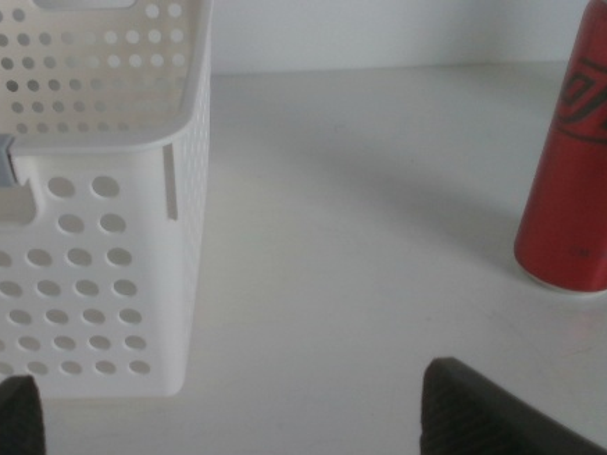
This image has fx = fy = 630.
<question>How far does the red can at (599, 173) sit from the gripper fingertips? Say it as you would aloud.</question>
<answer>twenty-five centimetres</answer>
